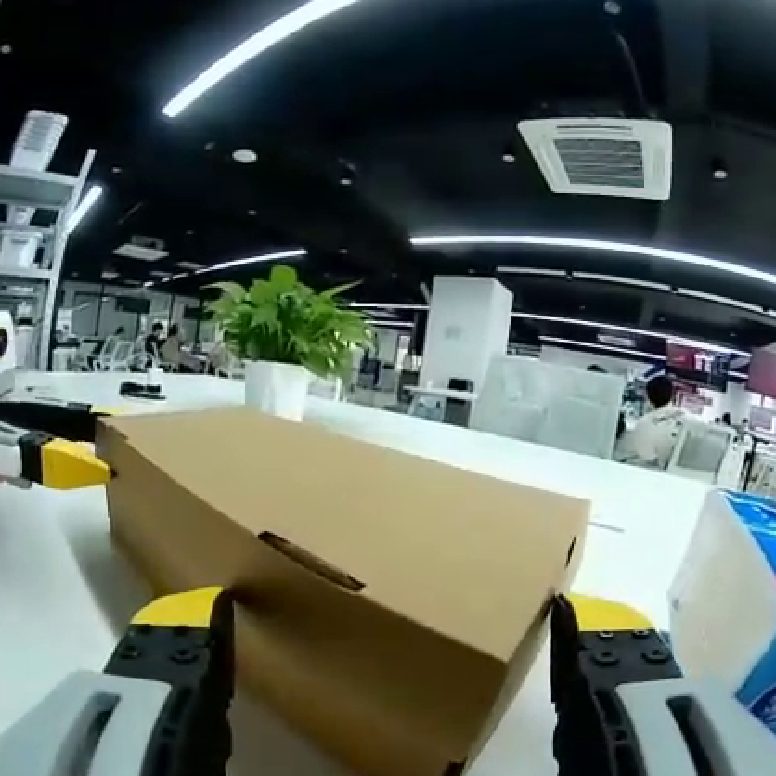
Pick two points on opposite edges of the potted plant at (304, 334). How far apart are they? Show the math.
Actual size: about 28.0 cm
Endpoints: (239, 357), (360, 316)
Size in the image = sqrt((360 - 239)^2 + (357 - 316)^2) = 128 px
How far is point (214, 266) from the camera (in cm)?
519.4
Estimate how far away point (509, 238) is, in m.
3.80
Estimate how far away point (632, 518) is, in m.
0.46
